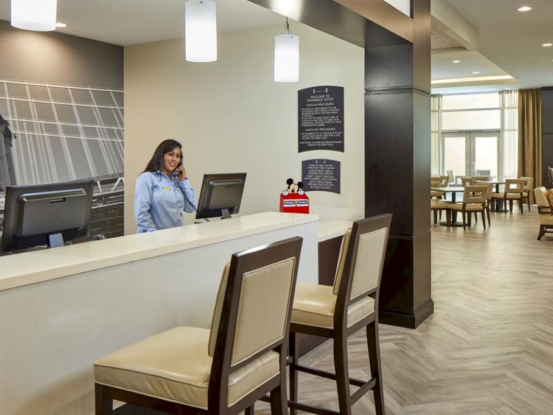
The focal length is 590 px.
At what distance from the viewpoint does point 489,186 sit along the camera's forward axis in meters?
11.5

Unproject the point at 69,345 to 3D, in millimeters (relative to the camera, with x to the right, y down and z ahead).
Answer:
(-746, 497, 2117)

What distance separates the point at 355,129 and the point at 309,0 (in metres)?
2.19

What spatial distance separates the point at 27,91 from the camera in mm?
6178

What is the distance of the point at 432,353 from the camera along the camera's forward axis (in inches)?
159

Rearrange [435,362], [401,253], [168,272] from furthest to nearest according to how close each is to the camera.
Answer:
[401,253] → [435,362] → [168,272]

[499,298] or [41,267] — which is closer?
[41,267]

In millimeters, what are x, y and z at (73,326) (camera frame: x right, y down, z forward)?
(-734, 433, 2127)

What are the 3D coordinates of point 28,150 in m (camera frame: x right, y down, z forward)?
(-2.56, -0.59, 6.16)

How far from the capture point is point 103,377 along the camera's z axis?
1.87 meters

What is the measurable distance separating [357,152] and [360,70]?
28.4 inches

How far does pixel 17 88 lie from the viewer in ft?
20.0

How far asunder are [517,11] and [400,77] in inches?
134

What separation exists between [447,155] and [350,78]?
1238 cm

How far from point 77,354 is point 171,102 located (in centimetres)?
478

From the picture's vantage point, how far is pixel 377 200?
472cm

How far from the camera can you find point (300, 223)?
360 centimetres

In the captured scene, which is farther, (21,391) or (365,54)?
(365,54)

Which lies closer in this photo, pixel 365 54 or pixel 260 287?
pixel 260 287

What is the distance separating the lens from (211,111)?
6333 millimetres

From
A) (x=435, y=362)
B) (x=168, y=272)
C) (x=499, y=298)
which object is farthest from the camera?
(x=499, y=298)

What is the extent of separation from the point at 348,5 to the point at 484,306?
10.5 feet

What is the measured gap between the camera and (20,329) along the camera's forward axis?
1.91 metres
